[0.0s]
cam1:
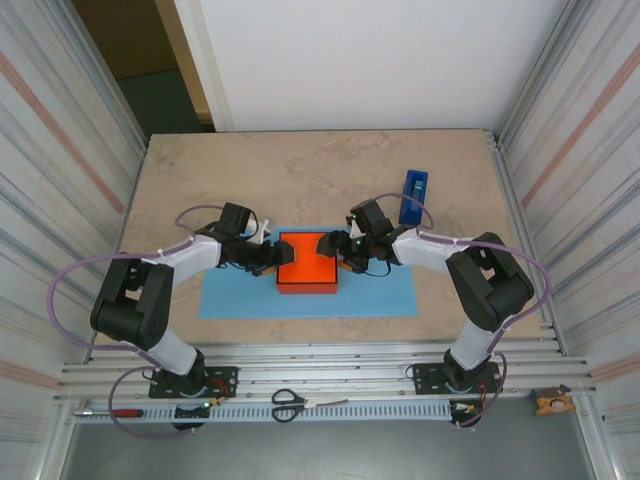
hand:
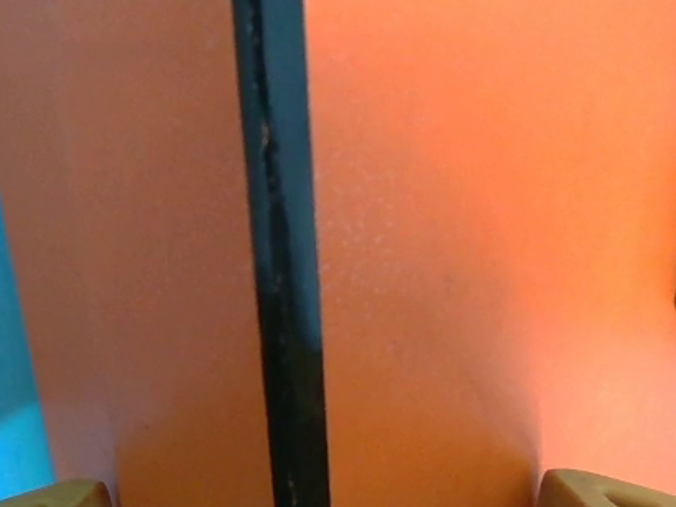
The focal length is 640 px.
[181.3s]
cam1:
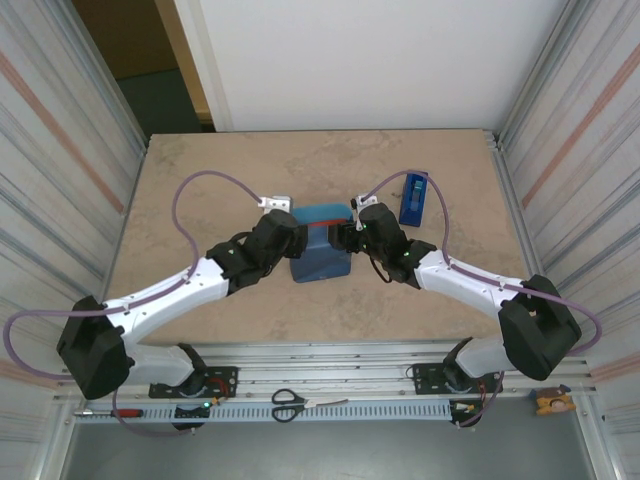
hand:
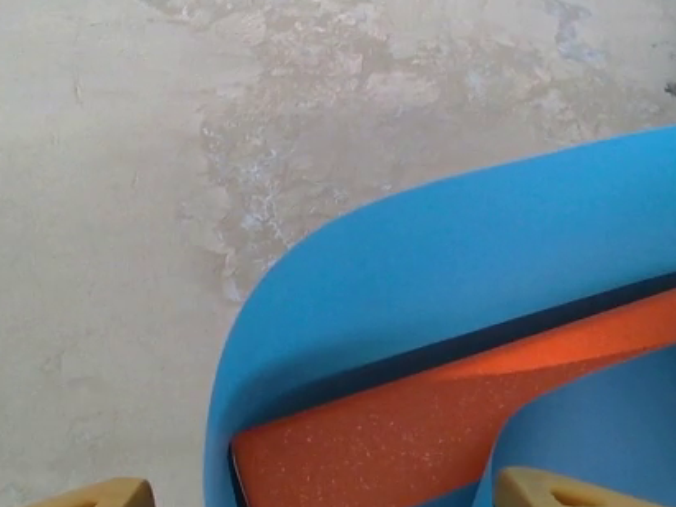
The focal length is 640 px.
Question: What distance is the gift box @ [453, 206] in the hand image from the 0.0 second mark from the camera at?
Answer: Around 6.6 centimeters.

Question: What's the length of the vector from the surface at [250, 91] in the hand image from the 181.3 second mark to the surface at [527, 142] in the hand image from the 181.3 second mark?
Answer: Around 15.8 centimeters.

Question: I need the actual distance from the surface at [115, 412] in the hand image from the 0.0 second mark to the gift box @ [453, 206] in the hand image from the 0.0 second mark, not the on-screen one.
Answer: Around 5.0 centimeters.

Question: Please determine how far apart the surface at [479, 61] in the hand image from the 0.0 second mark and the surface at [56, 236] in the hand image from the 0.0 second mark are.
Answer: Around 5.6 centimeters.

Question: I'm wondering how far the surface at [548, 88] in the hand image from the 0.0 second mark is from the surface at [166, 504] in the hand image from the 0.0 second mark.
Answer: Around 6.7 centimeters.

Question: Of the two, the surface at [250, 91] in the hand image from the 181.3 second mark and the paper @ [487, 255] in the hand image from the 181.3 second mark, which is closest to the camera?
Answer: The paper @ [487, 255] in the hand image from the 181.3 second mark.

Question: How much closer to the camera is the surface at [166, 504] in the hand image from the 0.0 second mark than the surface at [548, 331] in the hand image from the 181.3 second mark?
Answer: 7.1 centimeters.

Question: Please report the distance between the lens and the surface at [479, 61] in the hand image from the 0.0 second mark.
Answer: Around 6.5 centimeters.

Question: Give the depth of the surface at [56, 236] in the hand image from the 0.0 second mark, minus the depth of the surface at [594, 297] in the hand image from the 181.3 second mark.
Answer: -7.3 centimeters.

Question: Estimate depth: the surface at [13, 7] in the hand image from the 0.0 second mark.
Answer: Around 7.5 centimeters.

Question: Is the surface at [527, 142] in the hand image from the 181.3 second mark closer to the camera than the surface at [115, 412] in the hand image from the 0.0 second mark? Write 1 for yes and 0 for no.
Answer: 0

